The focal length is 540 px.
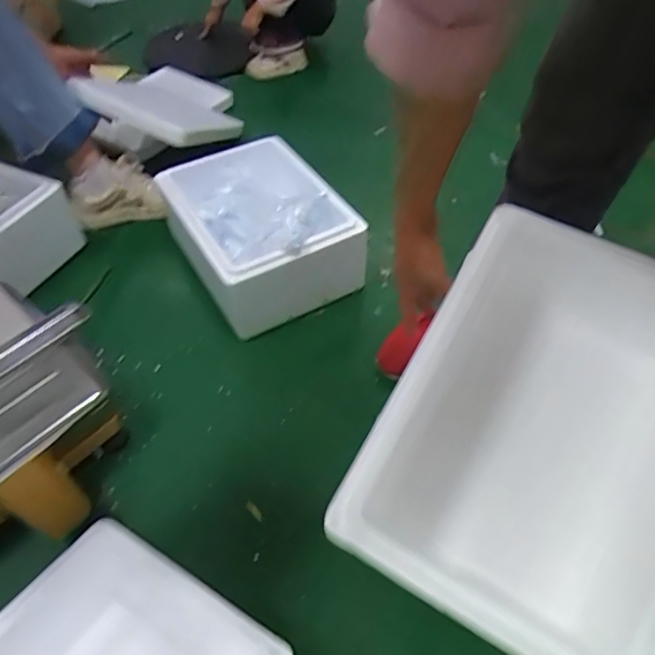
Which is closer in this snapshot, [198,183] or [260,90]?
[198,183]

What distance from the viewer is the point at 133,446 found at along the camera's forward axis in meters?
0.806

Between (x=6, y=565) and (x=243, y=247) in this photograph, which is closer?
(x=6, y=565)

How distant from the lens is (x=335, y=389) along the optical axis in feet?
2.912

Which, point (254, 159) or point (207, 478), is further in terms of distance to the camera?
point (254, 159)

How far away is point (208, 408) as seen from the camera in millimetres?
856

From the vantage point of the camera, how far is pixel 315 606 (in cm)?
69.0

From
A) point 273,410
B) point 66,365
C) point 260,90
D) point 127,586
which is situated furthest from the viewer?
point 260,90

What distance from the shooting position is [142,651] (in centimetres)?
61.0

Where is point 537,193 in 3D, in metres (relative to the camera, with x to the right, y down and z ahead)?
(0.240, -0.153, 0.621)

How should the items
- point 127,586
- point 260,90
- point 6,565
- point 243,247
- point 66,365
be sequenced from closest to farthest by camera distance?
point 66,365 → point 127,586 → point 6,565 → point 243,247 → point 260,90

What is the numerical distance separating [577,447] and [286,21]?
56.22 inches

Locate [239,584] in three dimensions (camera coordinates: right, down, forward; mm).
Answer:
(-110, 322, 678)

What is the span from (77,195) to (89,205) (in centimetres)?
3.2

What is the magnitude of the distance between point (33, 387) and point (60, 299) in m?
0.700

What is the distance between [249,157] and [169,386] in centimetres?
46.9

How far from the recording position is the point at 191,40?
1790 mm

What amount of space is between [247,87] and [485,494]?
1.365 meters

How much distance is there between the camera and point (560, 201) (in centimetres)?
62.0

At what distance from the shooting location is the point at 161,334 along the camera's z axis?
94.2 centimetres

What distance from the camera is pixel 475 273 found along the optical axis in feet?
1.666

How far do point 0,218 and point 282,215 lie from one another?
482 millimetres

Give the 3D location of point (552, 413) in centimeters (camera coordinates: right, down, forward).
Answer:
(24.0, 9.2, 57.5)
